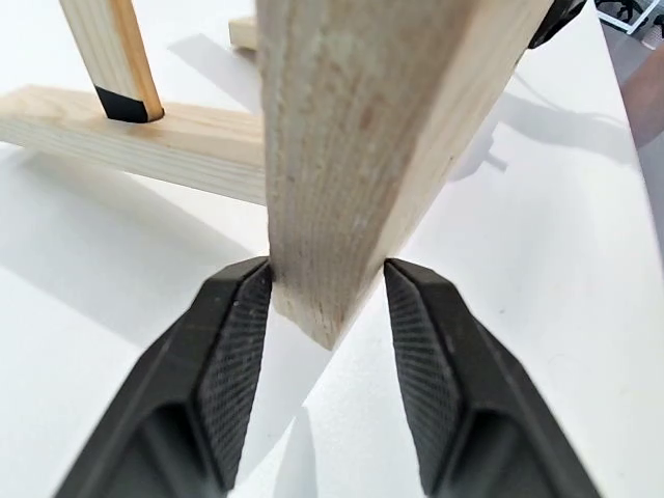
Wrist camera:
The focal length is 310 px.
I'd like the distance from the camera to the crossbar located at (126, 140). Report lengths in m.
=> The camera is 0.135 meters from the crossbar located at (126, 140).
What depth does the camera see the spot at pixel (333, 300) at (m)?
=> That's 0.099 meters.
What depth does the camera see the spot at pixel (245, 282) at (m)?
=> About 0.075 meters from the camera.
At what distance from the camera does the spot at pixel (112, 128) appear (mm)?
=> 138 millimeters, roughly.
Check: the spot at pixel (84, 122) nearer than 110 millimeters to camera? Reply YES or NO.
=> NO.
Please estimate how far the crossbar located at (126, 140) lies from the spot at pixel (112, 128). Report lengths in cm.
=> It's about 1.1 centimeters.
